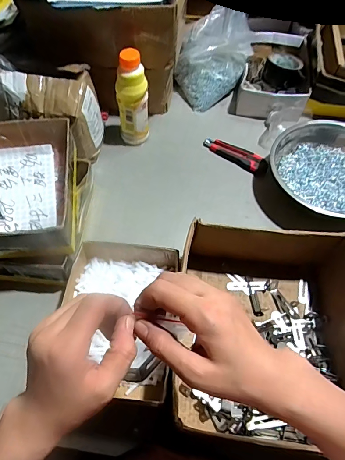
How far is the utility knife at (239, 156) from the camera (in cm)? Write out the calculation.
Edge pixels: (206, 139), (266, 170)
Physical span across the line of sight ~ 15.6 cm
Span in pixels = sqrt((266 - 206)**2 + (170 - 139)**2) = 68 px
Focal length ~ 330 px
Distance from the camera = focal length * physical span / span in pixels = 330 * 15.6 / 68 = 75.7 cm
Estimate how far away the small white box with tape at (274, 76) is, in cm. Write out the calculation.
Edge pixels: (264, 31), (264, 120)
Physical span across the line of sight ~ 23.0 cm
Span in pixels = 120 - 31 = 89 px
Distance from the camera = focal length * physical span / span in pixels = 330 * 23.0 / 89 = 85.3 cm
